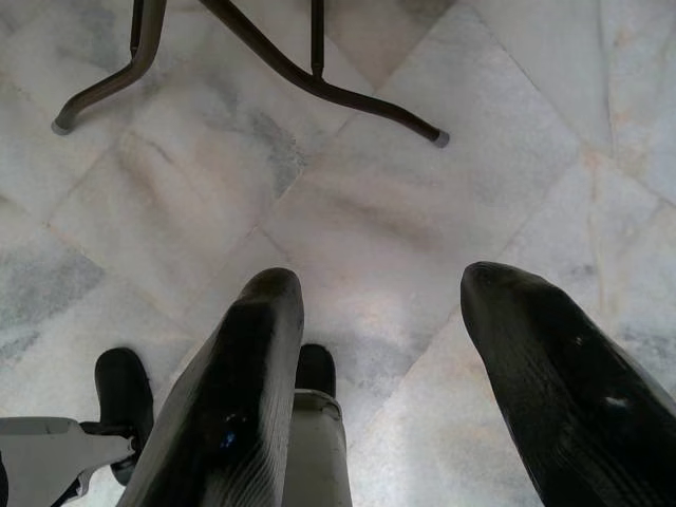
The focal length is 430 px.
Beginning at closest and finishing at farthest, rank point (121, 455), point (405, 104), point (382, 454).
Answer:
point (121, 455) < point (382, 454) < point (405, 104)

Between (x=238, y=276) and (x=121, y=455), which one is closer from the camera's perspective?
(x=121, y=455)

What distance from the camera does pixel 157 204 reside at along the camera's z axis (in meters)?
0.679

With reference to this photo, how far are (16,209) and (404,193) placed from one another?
2.046ft

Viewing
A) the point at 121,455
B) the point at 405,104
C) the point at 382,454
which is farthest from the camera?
the point at 405,104

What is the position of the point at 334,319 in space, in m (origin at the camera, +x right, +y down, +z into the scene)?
(-0.007, 0.105, 0.651)

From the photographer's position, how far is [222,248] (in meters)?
0.667

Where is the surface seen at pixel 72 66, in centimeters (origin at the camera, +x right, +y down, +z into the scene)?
(-45.5, -31.6, 72.1)

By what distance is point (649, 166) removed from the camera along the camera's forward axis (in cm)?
70.5

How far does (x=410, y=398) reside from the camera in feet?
2.078

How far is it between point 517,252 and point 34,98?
838mm

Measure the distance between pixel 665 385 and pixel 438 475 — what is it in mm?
377

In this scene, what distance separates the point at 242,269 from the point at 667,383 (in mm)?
675

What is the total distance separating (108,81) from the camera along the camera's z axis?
57.2 cm

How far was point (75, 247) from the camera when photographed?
668 mm

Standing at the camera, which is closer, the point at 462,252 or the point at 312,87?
the point at 312,87

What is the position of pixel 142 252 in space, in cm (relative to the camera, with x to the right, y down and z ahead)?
(-30.9, 0.4, 66.6)

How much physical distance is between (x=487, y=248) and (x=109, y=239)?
0.599m

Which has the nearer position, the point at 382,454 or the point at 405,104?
the point at 382,454

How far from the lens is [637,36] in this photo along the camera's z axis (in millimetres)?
746

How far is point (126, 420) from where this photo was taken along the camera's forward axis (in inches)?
23.03

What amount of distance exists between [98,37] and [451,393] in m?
0.830

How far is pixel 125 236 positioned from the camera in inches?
26.40
